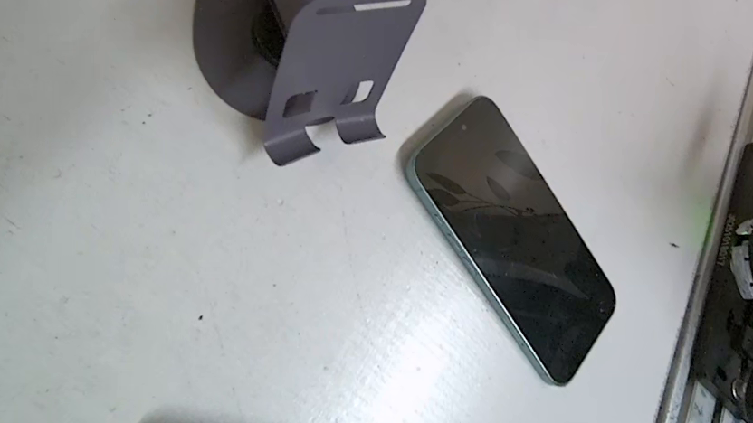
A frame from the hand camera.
Query: For reaching the grey stand at column 299, row 46, does the phone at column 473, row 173 go up or down in the picture?
Result: up
Query: In the wrist camera image, does the phone need to be moved right or left to be at the grey stand at column 299, row 46?
Result: left
